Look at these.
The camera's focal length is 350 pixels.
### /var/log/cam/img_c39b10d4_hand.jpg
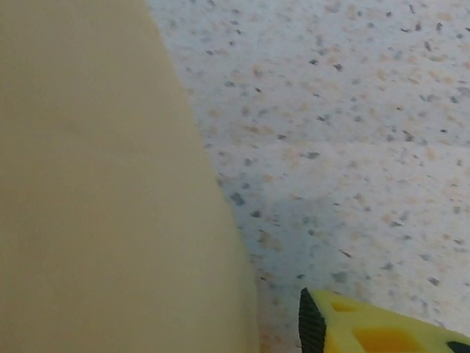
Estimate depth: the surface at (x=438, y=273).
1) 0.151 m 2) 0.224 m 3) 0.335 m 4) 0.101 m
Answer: 4)
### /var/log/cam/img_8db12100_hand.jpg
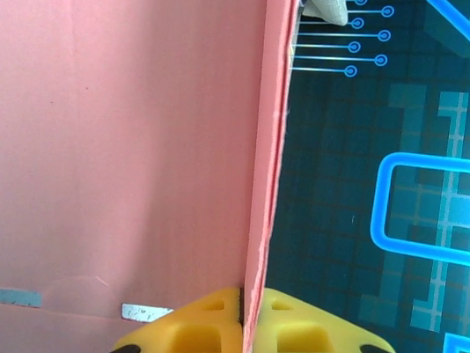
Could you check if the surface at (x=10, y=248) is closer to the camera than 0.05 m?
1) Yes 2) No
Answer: 2)
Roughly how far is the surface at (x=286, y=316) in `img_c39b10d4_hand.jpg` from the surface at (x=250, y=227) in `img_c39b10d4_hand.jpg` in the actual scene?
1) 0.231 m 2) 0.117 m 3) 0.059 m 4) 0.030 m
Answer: 4)
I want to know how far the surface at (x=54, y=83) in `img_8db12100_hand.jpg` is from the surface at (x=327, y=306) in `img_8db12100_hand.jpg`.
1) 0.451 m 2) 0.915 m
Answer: 1)
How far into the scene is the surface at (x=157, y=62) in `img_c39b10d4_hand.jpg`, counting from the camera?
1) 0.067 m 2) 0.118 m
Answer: 2)
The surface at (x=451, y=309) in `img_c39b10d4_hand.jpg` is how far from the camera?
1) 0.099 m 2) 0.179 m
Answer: 1)
